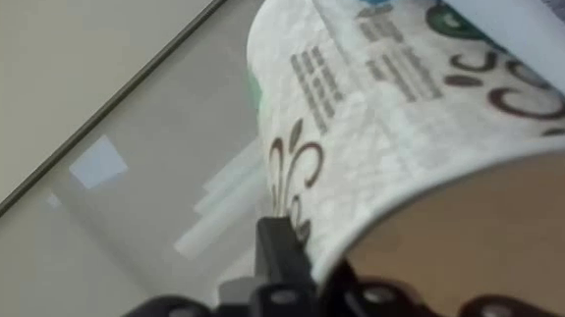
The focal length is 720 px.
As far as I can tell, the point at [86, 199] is 1.43 m from the camera.
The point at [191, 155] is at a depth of 1.44 m.
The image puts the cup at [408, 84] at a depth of 0.15 m.
